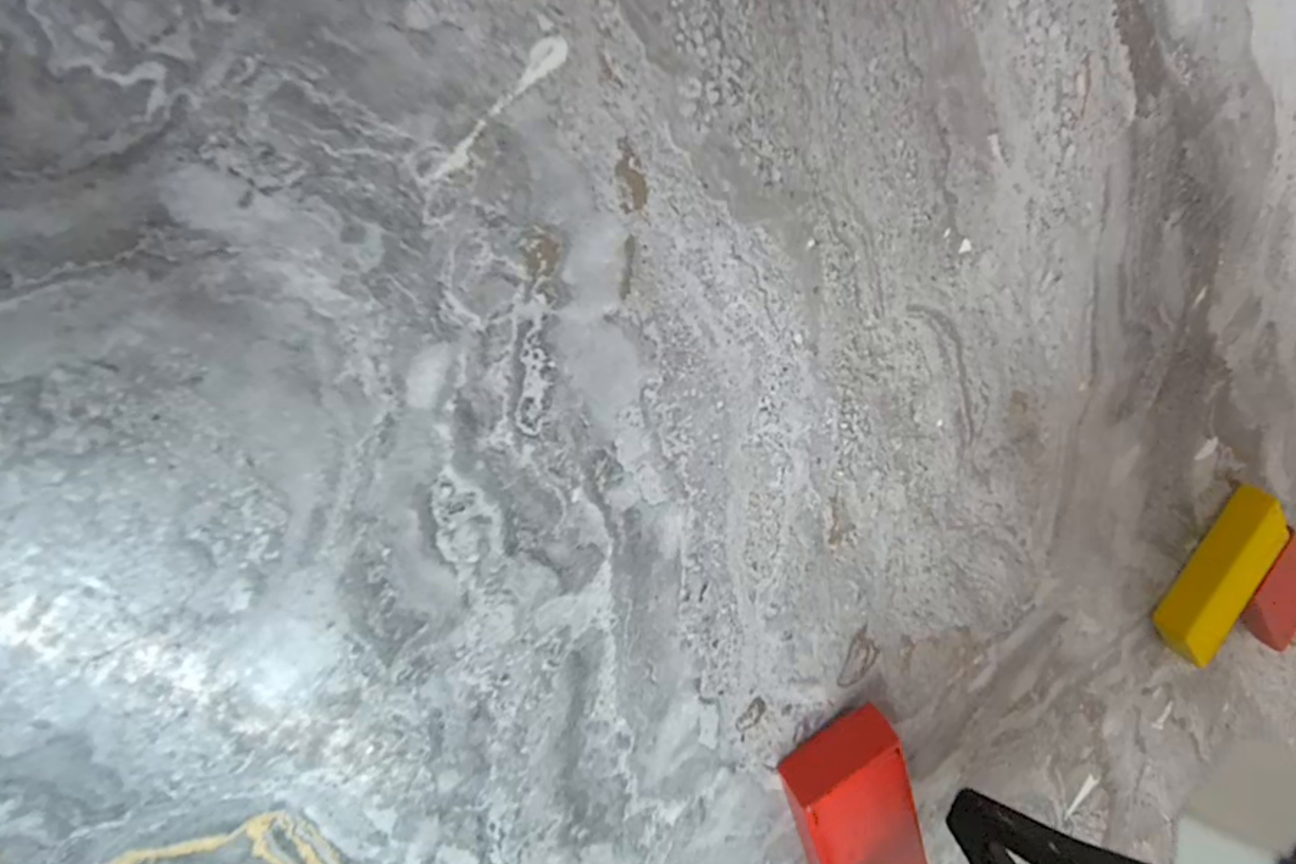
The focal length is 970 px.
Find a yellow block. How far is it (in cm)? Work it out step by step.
Pixel: (1244, 542)
Edges: (1174, 647), (1274, 498)
Size in the image = sqrt((1274 - 1174)^2 + (647 - 498)^2) = 179 px
Physical size ≈ 6.1 cm
Depth = focal length * physical size / size in the image = 970 * 6.1 / 179 = 33.1 cm
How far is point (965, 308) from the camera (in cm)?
22.7
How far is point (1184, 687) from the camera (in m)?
0.385
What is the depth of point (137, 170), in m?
0.122
